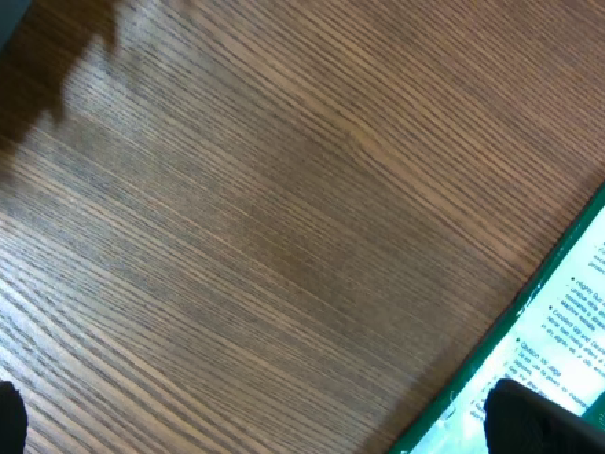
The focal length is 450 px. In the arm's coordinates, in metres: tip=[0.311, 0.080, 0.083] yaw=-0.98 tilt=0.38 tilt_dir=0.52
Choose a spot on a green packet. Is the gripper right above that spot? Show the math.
Green packet: at (591, 339)
Where the gripper would land: (250, 311)
Offset right in the picture ≈ 0.141 m
Offset up in the picture ≈ -0.008 m
Picture right, in the arm's axes = (cos(yaw), sin(yaw)) = (cos(-0.98), sin(-0.98)) = (0.557, -0.830)
Picture up, in the arm's axes = (-sin(yaw), cos(yaw)) = (0.830, 0.557)
Move = offset right · picture right + offset up · picture up = 0.141 · (0.557, -0.830) + (-0.008) · (0.830, 0.557) = (0.072, -0.121) m
New position = tip + move = (0.311, 0.080) + (0.072, -0.121) = (0.383, -0.041) m
Length of the move = √(0.072² + (-0.121)²) = 0.141 m
Lined up (within 0.02 m)? 0.141 ≥ 0.02, so no
